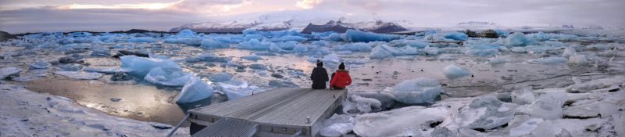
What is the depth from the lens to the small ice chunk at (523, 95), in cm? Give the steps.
Edge pixels: (510, 96), (535, 96)
Real span across the line of sight ≈ 39.4 cm
Apparent span = 535 - 510 = 25 px
Focal length ≈ 410 px
Depth = focal length * real span / apparent span = 410 * 39.4 / 25 = 646.2 cm
